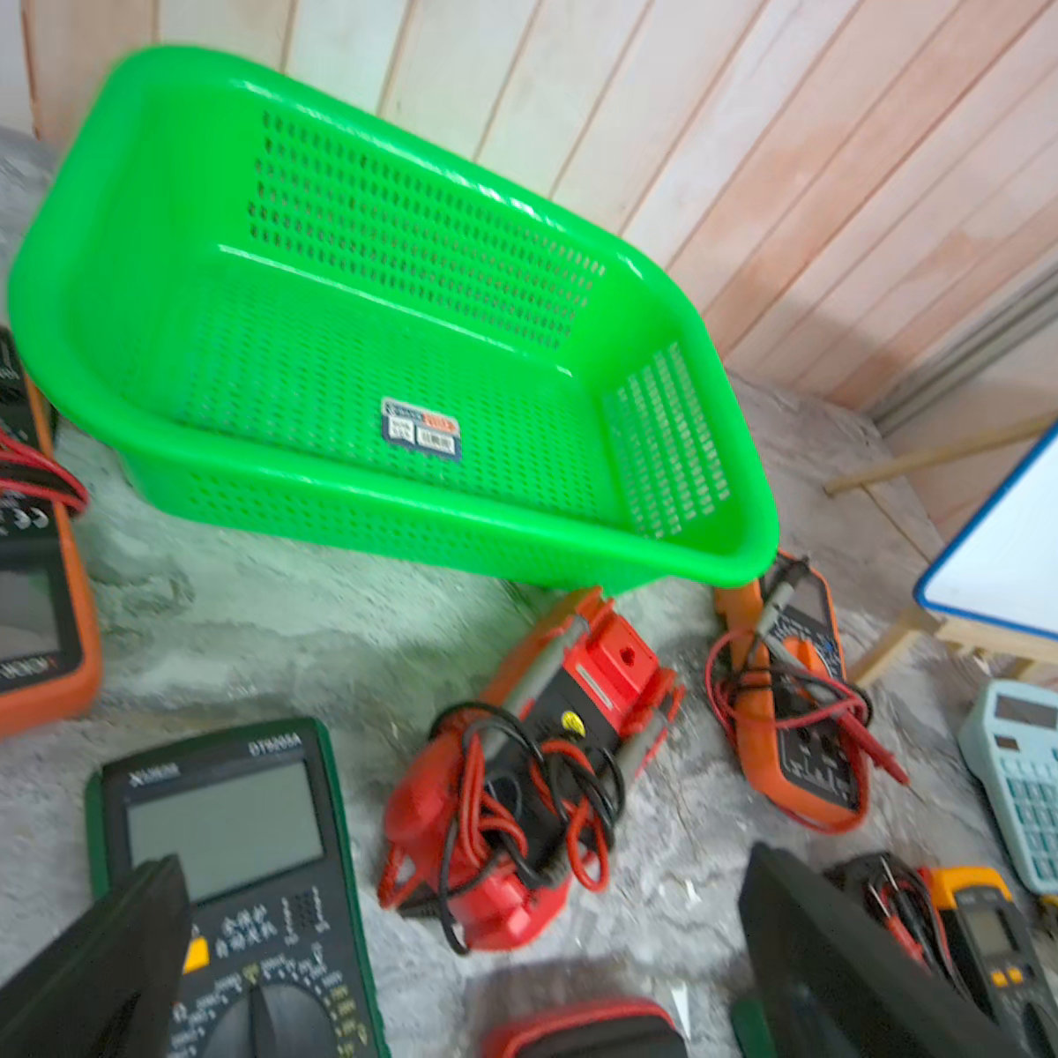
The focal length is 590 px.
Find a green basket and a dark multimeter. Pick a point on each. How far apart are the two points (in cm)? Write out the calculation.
Green basket: at (277, 273), depth ≈ 39.3 cm
Dark multimeter: at (229, 799), depth ≈ 21.8 cm
Offset in the image plane ≈ 25.7 cm
Depth offset = 39.3 − 21.8 = 17.5 cm
Straight-line distance = √(offset in the image plane² + depth offset²) = √(25.7² + 17.5²) = 31.1 cm
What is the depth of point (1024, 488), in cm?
35.7
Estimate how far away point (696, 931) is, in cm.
30.1
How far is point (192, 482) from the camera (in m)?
0.247
